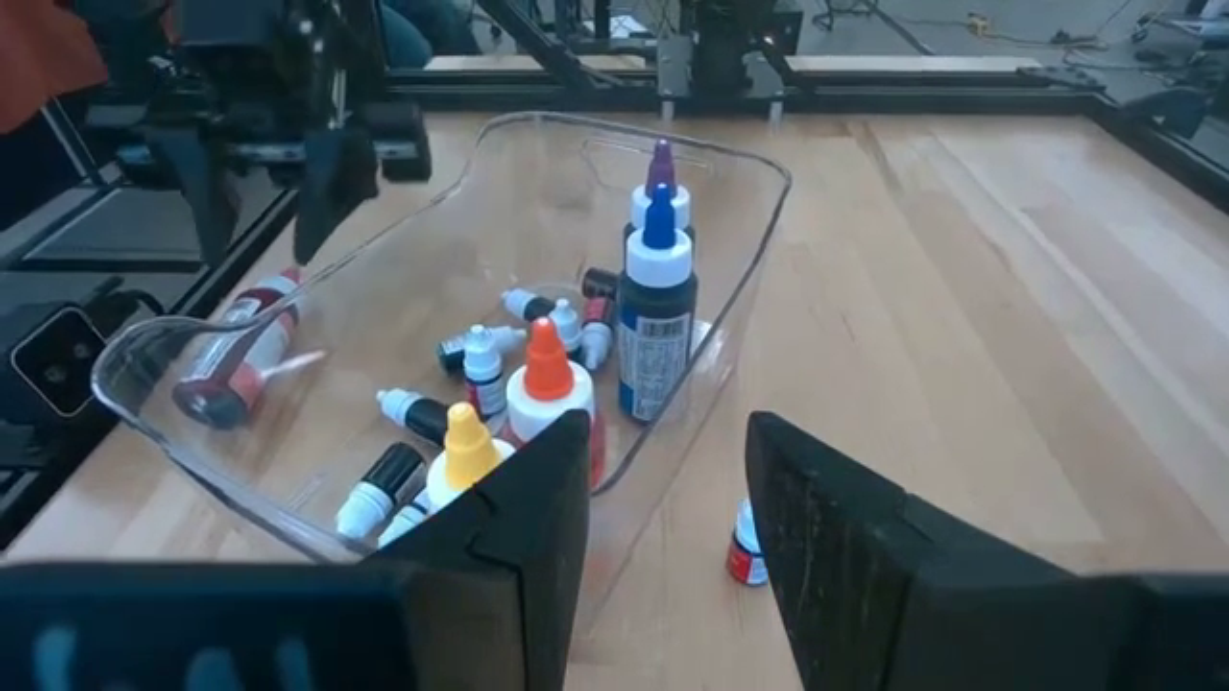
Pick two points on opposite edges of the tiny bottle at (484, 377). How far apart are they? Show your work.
Physical size: about 4.7 cm
Edge pixels: (479, 324), (488, 418)
Apparent size = sqrt((488 - 479)^2 + (418 - 324)^2) = 94 px
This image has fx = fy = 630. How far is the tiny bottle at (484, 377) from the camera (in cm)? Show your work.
Distance = focal length * physical size / apparent size = 630 * 4.7 / 94 = 31.5 cm
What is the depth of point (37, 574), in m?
0.034
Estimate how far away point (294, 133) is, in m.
0.369
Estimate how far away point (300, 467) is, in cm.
29.0
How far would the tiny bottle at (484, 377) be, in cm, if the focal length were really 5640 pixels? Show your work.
Distance = focal length * physical size / apparent size = 5640 * 4.7 / 94 = 282.0 cm
